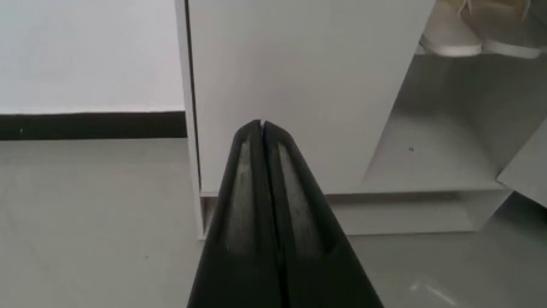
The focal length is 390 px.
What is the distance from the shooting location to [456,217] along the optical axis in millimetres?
722

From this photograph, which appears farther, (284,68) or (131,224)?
(131,224)

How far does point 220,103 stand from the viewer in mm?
428

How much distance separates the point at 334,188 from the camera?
581 mm

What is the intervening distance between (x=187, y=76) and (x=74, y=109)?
0.45 metres

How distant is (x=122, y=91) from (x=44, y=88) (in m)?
0.14

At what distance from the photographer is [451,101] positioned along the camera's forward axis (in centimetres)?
74.7

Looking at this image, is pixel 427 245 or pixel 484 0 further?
pixel 427 245

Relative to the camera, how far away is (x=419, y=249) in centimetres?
69.5

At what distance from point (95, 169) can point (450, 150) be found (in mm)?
630

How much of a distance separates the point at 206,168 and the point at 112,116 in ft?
1.13

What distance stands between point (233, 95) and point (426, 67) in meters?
0.49

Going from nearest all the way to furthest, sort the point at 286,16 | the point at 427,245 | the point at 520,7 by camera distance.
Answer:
the point at 286,16 → the point at 520,7 → the point at 427,245

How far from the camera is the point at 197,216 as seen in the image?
588 millimetres

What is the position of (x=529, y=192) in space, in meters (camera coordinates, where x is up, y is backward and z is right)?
(-0.055, -0.602, 0.361)

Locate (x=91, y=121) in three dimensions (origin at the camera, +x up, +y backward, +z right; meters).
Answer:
(0.064, -0.742, -0.361)

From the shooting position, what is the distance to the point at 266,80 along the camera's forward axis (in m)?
0.42

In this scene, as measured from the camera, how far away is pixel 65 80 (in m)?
0.68

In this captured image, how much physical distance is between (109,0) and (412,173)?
54.1 cm

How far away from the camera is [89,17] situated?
1.979 feet

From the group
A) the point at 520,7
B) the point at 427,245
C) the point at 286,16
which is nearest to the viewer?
the point at 286,16

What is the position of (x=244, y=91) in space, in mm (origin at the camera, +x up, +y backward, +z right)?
(67, -422, -33)

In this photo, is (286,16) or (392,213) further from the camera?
(392,213)
